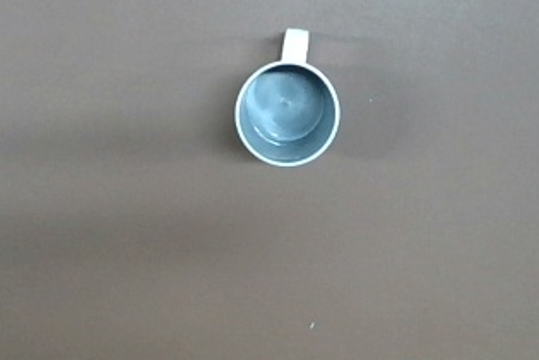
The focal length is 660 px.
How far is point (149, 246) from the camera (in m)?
0.647
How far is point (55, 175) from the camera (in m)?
0.641
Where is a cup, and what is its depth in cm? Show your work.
Position in the image: (286, 107)
Opposite edges: (254, 155), (320, 72)
Apparent size = √((320 - 254)² + (155 - 72)²) = 106 px
Real size ≈ 9.3 cm
Distance from the camera = focal length · real size / apparent size = 660 · 9.3 / 106 = 57.9 cm
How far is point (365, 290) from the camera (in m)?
0.645
